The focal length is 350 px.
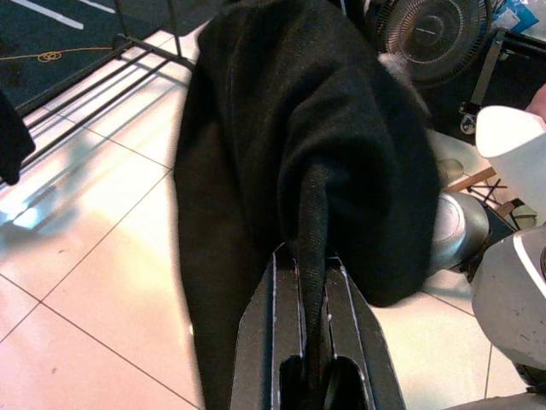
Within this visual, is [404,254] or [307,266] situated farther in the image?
[404,254]

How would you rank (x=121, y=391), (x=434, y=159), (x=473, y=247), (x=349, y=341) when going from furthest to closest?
(x=121, y=391)
(x=473, y=247)
(x=434, y=159)
(x=349, y=341)

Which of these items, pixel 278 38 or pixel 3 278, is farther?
pixel 3 278

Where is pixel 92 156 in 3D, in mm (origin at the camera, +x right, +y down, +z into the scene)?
(-626, -160, 1182)

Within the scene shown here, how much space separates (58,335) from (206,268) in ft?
3.024

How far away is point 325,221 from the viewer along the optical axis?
0.275 feet

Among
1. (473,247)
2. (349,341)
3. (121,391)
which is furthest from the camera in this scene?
(121,391)

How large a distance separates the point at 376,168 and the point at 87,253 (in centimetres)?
105.1

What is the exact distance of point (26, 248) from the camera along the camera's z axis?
0.961 metres

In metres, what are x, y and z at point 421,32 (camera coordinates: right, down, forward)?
(0.359, -0.421, 0.844)

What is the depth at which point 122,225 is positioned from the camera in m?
1.034

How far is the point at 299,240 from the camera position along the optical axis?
8.4cm

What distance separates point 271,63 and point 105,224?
3.440 feet

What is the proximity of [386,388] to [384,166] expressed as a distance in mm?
54

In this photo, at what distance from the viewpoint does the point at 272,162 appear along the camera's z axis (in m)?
0.111

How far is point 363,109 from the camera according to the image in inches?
3.69

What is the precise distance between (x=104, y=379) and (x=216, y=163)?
0.861 m

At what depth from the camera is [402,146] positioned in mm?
105

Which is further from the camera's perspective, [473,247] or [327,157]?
[473,247]

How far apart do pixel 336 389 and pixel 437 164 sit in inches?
3.04

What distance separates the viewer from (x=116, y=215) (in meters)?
1.052

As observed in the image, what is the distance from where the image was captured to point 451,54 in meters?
0.858

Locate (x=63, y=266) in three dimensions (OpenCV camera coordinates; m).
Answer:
(-0.581, 0.172, 0.944)
